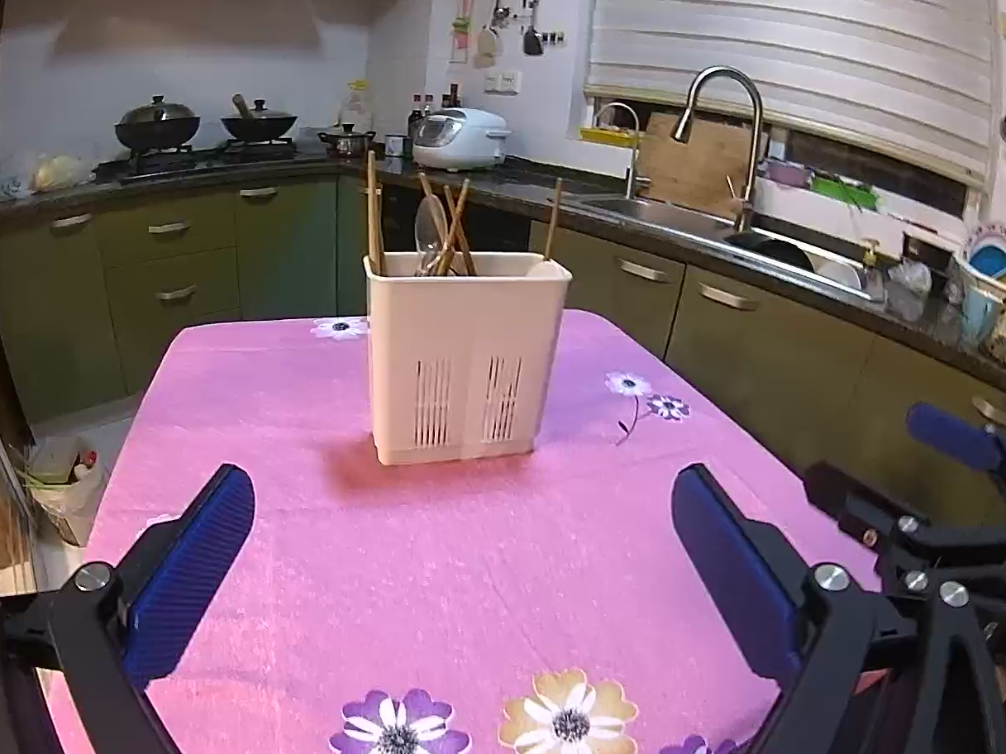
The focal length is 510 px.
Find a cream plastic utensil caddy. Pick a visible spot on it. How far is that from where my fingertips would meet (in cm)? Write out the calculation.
Where the fingertips would meet: at (460, 462), depth ≈ 13.1 cm
Cream plastic utensil caddy: at (459, 349), depth ≈ 36.0 cm
Forward = object depth − fingertip depth = 36.0 − 13.1 = 22.9 cm
Right of the fingertips ≈ -0.1 cm
Down from the fingertips ≈ -2.1 cm
Distance = √(forward² + right² + down²) = √(22.9² + (-0.1)² + (-2.1)²) = 23.0 cm
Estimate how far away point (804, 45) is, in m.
1.063
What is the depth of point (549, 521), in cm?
35.1
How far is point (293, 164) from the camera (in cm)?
165.9
